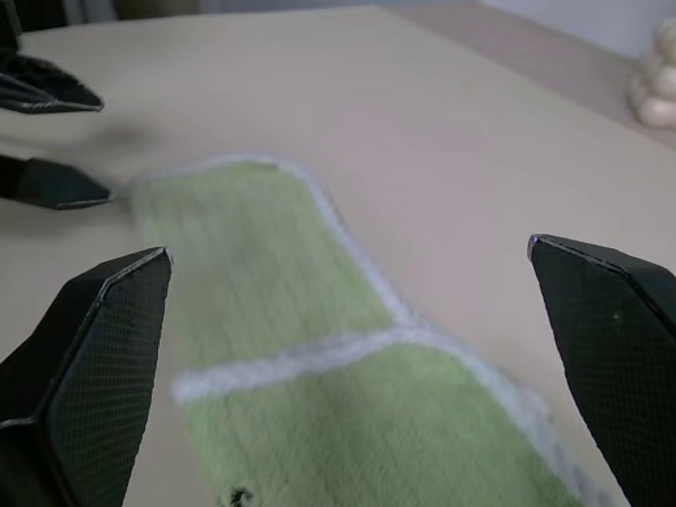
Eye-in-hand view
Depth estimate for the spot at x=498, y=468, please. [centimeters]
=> Close to 19.7 centimeters.
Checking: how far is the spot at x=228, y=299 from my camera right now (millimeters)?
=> The depth is 252 millimeters.
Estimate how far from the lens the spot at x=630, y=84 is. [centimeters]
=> Depth: 54.4 centimeters.
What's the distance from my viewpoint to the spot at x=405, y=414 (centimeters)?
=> I'd say 21.1 centimeters.
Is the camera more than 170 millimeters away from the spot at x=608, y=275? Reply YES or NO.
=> NO
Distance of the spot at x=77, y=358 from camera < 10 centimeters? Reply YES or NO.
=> YES
